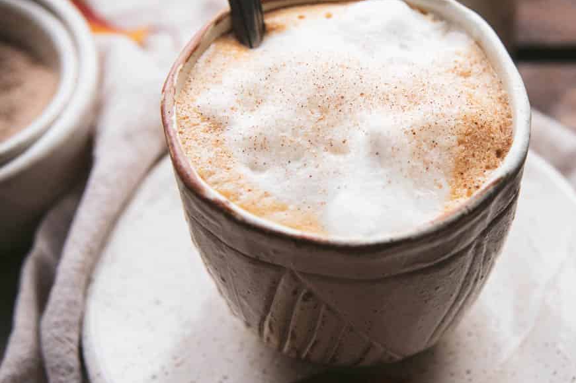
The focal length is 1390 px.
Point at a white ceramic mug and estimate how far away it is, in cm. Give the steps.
Pixel: (351, 275)
Edges: (280, 349), (476, 14)
Size in the image = sqrt((476 - 280)^2 + (349 - 14)^2) = 388 px
Real size: about 10.1 cm
Distance from the camera = focal length * real size / size in the image = 1390 * 10.1 / 388 = 36.2 cm
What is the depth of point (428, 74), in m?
0.38
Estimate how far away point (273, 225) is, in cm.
33.8
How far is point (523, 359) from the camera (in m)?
0.41
